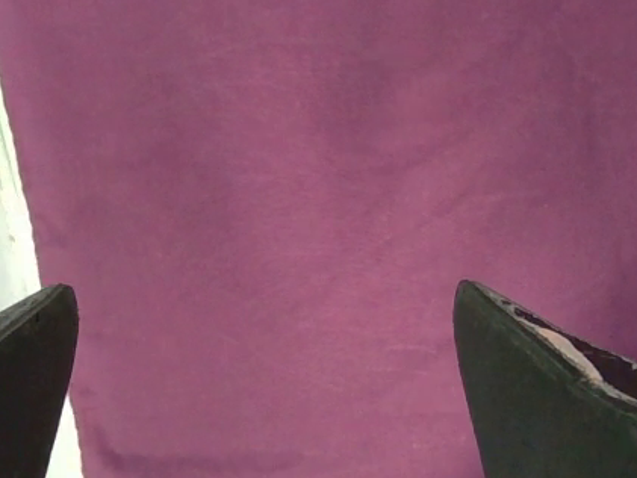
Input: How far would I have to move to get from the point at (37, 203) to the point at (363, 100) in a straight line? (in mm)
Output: Straight line: 187 millimeters.
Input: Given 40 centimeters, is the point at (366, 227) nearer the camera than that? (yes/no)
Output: yes
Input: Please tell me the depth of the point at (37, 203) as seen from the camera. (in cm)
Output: Estimated at 34.1 centimeters.
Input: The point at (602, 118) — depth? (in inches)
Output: About 9.8 inches from the camera.
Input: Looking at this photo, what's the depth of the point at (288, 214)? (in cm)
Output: Depth: 29.8 centimeters.
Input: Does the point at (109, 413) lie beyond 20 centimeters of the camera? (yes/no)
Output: yes
